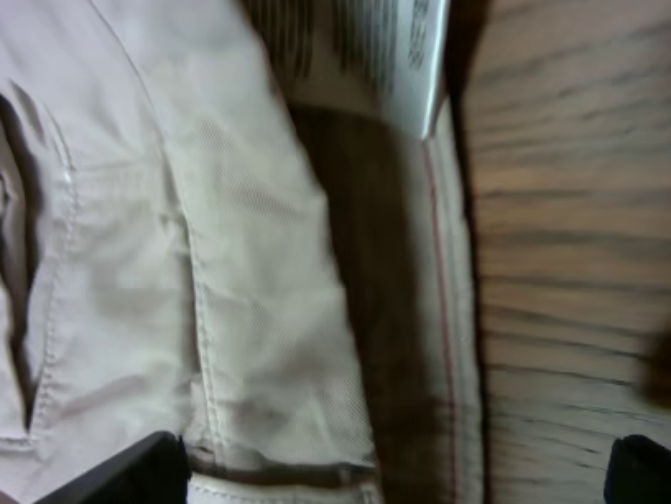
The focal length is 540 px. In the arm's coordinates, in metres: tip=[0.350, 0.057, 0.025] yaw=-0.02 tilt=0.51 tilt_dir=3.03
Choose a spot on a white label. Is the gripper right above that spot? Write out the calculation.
White label: at (369, 38)
Spot straight below the gripper: (466, 373)
Error right in the image: about -0.022 m
Error up in the image: about 0.071 m
Image right, in the arm's axes = (cos(yaw), sin(yaw)) = (cos(-0.02), sin(-0.02)) = (1.000, -0.020)
Image up, in the arm's axes = (-sin(yaw), cos(yaw)) = (0.020, 1.000)
Move = error right * image right + error up * image up = -0.022 * (1.000, -0.020) + 0.071 * (0.020, 1.000) = (-0.021, 0.071) m
Target = tip + move = (0.350, 0.057) + (-0.021, 0.071) = (0.329, 0.128) m
Distance to move = sqrt((-0.021)^2 + 0.071^2) = 0.074 m
Lined up (within 0.02 m)? 0.074 >= 0.02, so no
